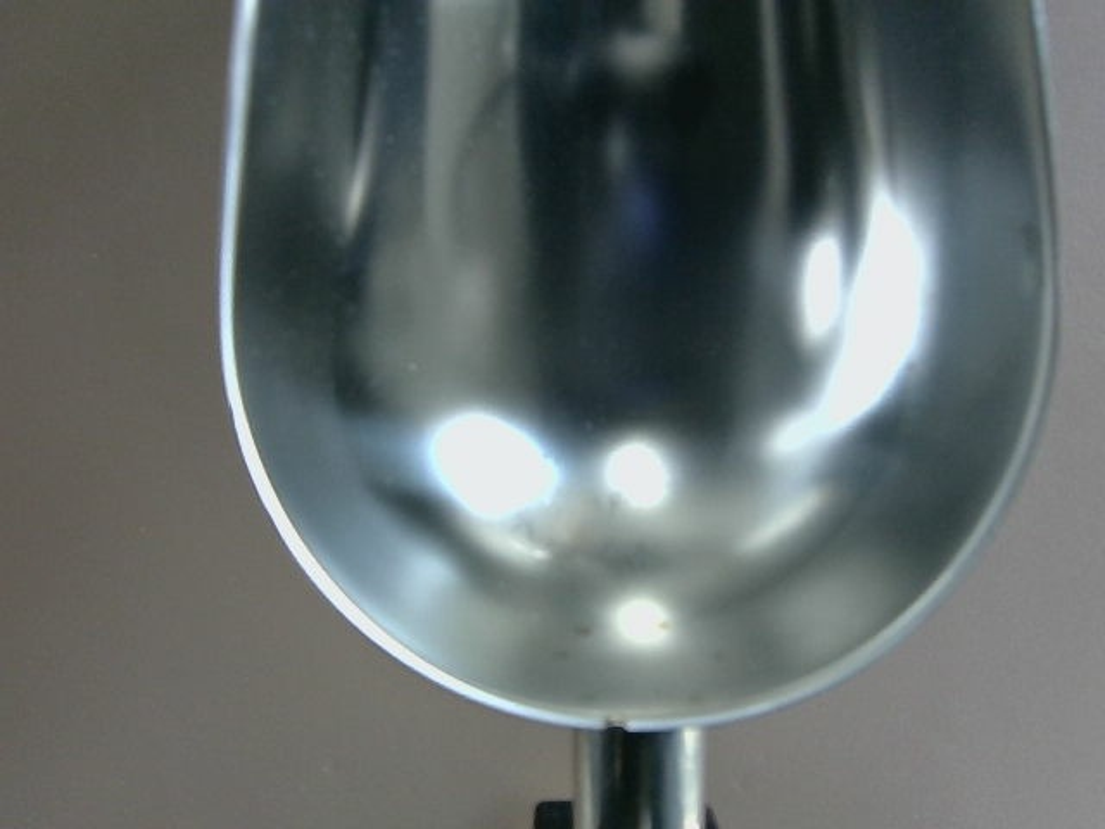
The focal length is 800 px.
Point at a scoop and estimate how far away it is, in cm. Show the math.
Location: (639, 346)
Edge pixels: (232, 414), (1041, 414)
Apparent size = 1041 − 232 = 809 px
Actual size ≈ 10.4 cm
Distance from the camera = focal length × actual size ÷ apparent size = 800 × 10.4 ÷ 809 = 10.3 cm
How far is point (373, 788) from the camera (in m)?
0.368
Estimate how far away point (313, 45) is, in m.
0.097
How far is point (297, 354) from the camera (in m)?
0.101
